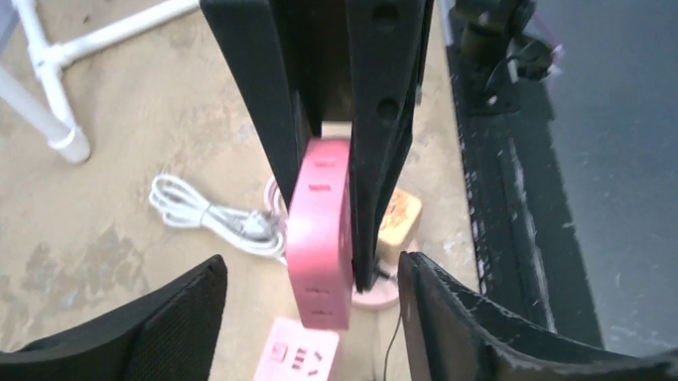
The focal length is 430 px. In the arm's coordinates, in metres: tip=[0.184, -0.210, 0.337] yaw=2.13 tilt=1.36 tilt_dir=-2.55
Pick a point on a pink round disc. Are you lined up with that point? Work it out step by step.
Pink round disc: at (380, 300)
Going straight down, the gripper lands at: (319, 260)
Error right in the image ≈ 0.016 m
Error up in the image ≈ 0.065 m, ignoring height (the point only appears below the landing spot because of the viewpoint)
Image right, in the arm's axes = (cos(yaw), sin(yaw)) = (cos(2.13), sin(2.13)) = (-0.531, 0.848)
Image up, in the arm's axes = (-sin(yaw), cos(yaw)) = (-0.848, -0.531)
Move = error right * image right + error up * image up = 0.016 * (-0.531, 0.848) + 0.065 * (-0.848, -0.531) = (-0.064, -0.021) m
New position = tip + move = (0.184, -0.210) + (-0.064, -0.021) = (0.120, -0.231) m
Length of the move = sqrt((-0.064)^2 + (-0.021)^2) = 0.067 m
Lined up (within 0.02 m)? 0.067 >= 0.02, so no
